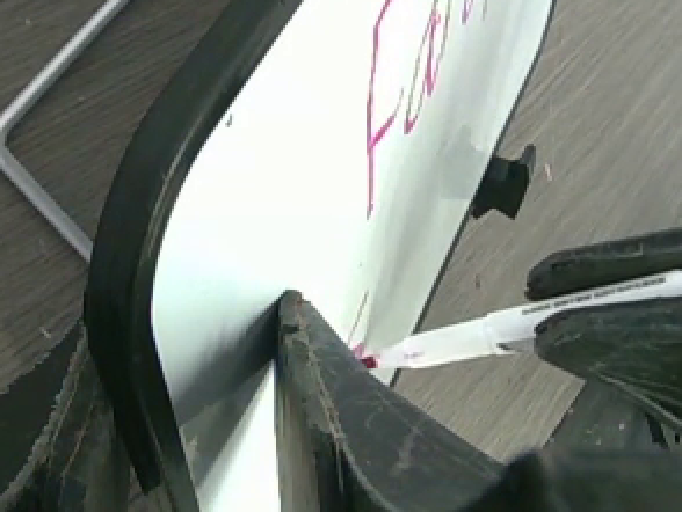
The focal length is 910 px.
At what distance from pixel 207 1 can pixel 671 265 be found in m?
0.165

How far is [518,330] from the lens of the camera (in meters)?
0.208

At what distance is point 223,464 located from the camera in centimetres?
14.2

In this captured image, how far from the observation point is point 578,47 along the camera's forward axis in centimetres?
49.0

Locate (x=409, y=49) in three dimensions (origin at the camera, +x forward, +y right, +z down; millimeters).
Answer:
(170, 12, -38)

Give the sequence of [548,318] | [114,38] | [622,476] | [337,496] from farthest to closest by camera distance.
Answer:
1. [114,38]
2. [548,318]
3. [337,496]
4. [622,476]

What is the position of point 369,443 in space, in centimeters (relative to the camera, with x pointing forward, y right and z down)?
(8.8, 0.3, 1.8)

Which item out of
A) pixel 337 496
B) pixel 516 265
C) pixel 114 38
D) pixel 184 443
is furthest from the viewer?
pixel 516 265

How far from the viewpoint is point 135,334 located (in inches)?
3.74

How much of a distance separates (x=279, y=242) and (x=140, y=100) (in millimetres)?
151

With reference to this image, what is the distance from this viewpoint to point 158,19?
10.79 inches

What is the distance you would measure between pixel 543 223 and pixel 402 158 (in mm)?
258

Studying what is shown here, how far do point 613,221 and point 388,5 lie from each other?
0.377 m

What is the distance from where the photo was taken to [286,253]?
0.447 ft

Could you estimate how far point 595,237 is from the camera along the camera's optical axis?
0.480 meters

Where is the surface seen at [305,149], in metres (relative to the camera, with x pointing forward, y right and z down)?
(0.129, -0.005, -0.015)

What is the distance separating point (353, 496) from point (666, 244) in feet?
0.502

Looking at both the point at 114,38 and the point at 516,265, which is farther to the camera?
the point at 516,265

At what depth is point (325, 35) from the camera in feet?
0.398

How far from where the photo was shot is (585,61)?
49.5 centimetres

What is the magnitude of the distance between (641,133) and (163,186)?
0.490m

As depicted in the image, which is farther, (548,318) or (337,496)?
(548,318)

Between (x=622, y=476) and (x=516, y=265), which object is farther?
(x=516, y=265)
